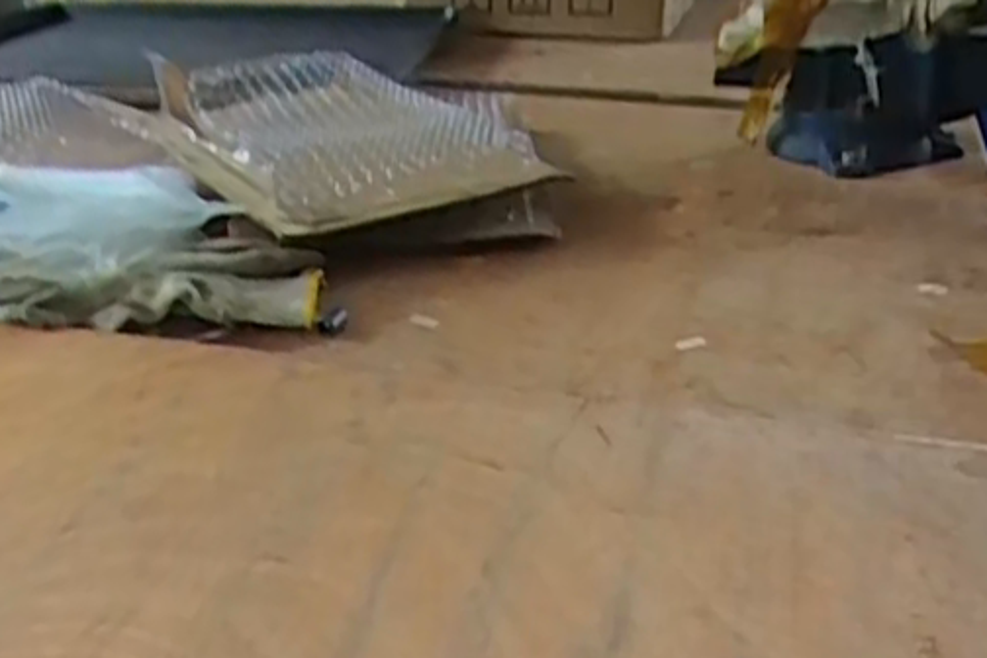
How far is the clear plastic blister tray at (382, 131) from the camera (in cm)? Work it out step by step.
Endpoints: (153, 63), (560, 175)
True size ≈ 36.1 cm
Apparent size = √((560 - 153)² + (175 - 63)²) = 422 px
Focal length ≈ 1190 px
Depth = focal length · true size / apparent size = 1190 · 36.1 / 422 = 101.8 cm
